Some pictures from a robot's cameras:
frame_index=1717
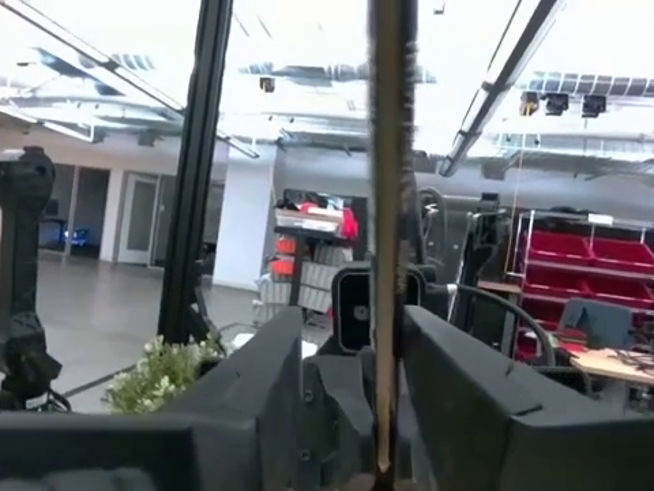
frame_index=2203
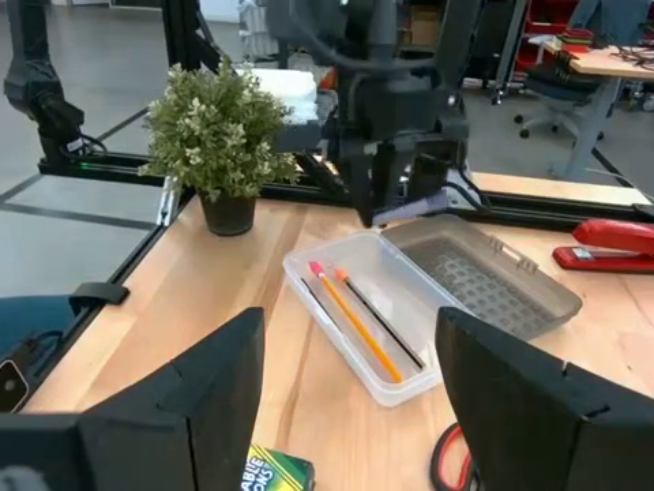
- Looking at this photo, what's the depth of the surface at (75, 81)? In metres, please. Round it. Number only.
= 3.5
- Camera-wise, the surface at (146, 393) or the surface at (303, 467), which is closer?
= surface at (146, 393)
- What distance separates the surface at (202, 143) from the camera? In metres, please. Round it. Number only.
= 0.5
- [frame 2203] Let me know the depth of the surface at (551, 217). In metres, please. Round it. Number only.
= 0.7
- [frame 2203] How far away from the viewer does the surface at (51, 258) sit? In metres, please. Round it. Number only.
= 1.8
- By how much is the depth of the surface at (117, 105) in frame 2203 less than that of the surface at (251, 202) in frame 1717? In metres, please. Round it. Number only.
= 1.8
